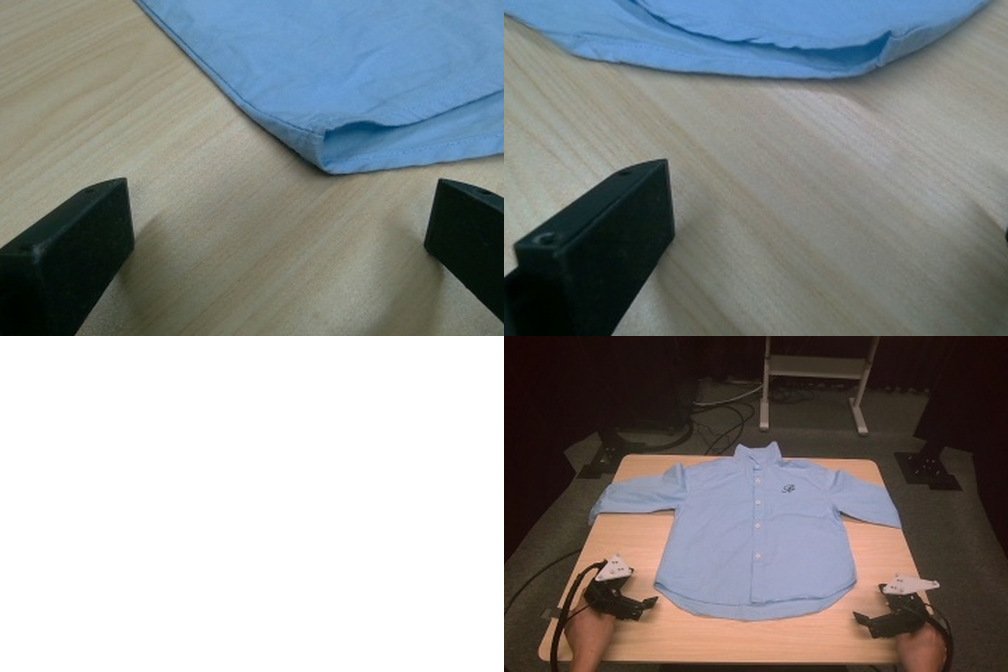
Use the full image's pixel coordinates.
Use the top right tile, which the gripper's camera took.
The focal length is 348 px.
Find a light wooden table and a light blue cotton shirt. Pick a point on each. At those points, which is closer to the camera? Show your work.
Light wooden table: pixel (826, 163), depth: about 10.2 cm
Light blue cotton shirt: pixel (787, 2), depth: about 12.9 cm
Depths: 10.2 < 12.9
Answer: light wooden table
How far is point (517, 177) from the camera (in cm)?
10.0
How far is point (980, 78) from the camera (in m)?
0.116
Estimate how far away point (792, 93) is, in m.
0.113
